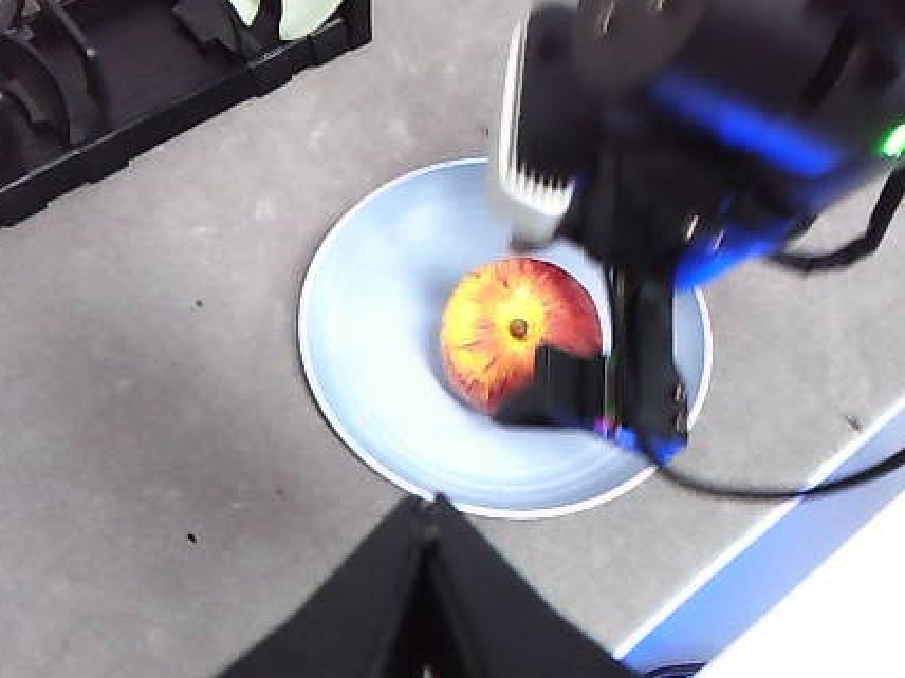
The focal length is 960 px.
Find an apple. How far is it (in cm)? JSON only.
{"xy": [519, 305], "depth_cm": 42.3}
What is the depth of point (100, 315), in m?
0.479
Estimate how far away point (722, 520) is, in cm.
43.8
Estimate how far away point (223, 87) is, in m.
0.532
